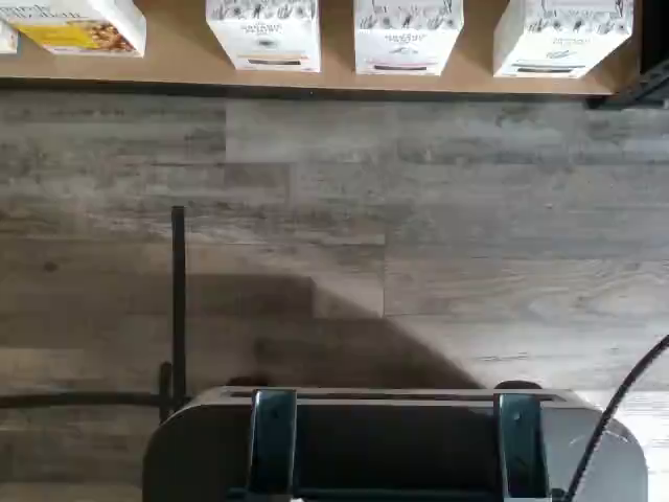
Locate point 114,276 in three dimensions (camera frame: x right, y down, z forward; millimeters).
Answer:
(-351, 22, 969)

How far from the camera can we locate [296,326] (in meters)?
0.963

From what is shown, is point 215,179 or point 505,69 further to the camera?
point 215,179

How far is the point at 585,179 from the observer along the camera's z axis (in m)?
0.955

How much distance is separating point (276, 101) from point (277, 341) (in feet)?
1.202

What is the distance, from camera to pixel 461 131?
96.0 cm

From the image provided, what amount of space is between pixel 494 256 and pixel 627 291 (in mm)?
205

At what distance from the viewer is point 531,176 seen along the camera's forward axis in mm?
956

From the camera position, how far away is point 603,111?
3.133 ft

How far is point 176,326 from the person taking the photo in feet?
3.171

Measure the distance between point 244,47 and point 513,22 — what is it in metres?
0.332

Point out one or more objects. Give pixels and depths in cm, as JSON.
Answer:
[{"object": "dark mount", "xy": [396, 445], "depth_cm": 56.3}]

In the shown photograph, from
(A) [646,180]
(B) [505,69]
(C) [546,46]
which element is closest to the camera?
(C) [546,46]

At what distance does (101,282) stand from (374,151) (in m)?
0.464

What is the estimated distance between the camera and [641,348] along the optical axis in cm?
95.5

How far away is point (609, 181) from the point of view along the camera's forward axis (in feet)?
3.131

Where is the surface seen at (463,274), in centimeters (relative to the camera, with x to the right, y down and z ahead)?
(18.2, 1.8, 95.7)

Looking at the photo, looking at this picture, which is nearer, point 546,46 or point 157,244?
point 546,46
